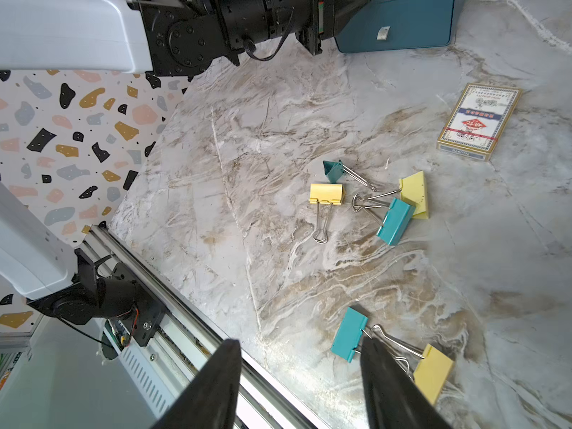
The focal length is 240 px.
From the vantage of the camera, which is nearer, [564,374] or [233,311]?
[564,374]

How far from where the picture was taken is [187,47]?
0.829 ft

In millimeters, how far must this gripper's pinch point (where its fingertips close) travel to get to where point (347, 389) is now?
226

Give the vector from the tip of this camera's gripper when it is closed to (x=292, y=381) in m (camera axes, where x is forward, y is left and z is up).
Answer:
(0.203, -0.002, -0.143)

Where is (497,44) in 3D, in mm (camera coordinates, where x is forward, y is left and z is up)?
(310, -294, 219)

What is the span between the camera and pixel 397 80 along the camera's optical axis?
36.9 centimetres

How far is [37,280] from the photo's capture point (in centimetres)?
34.9

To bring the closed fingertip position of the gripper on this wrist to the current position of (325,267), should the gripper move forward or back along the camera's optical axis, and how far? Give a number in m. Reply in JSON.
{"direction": "forward", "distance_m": 0.231}

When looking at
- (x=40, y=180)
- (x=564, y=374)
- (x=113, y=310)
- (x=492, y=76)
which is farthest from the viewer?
(x=40, y=180)

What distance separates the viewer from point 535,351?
0.20 metres

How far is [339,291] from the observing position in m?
0.31

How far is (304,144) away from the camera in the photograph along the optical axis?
41.9 cm

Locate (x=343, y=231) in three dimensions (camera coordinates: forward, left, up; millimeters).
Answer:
(331, -81, -22)

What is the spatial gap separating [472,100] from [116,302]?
623mm

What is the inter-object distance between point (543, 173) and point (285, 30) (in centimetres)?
32.6

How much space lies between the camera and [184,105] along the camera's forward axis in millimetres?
675

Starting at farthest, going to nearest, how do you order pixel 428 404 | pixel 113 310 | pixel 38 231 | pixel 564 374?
pixel 113 310, pixel 38 231, pixel 564 374, pixel 428 404

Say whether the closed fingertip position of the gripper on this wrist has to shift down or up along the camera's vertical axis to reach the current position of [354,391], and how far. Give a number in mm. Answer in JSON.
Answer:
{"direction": "down", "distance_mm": 133}

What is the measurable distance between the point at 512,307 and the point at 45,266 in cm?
55.9

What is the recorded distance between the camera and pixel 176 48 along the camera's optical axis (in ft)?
0.82

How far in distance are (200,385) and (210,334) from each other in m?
0.35

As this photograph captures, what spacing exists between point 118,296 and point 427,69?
0.62 m

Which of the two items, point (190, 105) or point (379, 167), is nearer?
point (379, 167)

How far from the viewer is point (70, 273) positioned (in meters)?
0.38

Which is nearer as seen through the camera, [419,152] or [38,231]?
[419,152]

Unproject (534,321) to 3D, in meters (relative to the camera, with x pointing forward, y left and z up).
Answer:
(0.209, -0.233, -0.093)

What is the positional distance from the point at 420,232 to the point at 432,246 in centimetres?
2.0
